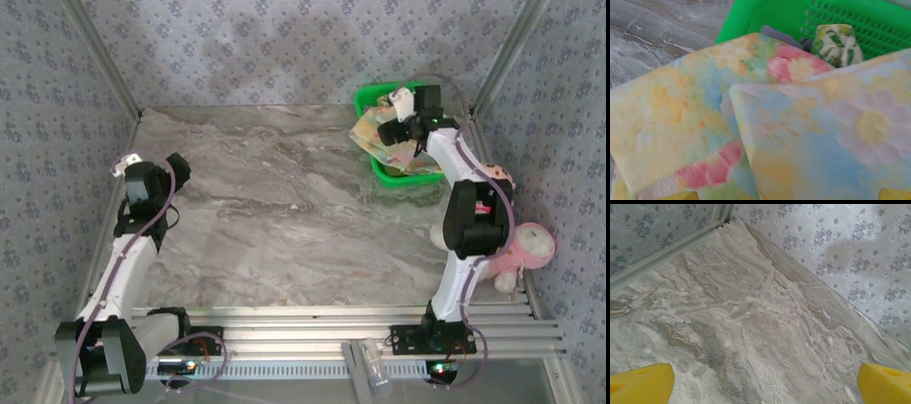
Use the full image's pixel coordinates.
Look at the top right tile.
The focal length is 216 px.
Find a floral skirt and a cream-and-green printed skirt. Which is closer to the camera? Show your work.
Floral skirt: at (858, 141), depth: about 12.8 cm
Cream-and-green printed skirt: at (835, 44), depth: about 20.7 cm
Depths: 12.8 < 20.7
Closer: floral skirt
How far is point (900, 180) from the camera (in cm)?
12.1
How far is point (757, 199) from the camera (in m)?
0.117
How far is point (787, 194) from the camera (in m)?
0.108
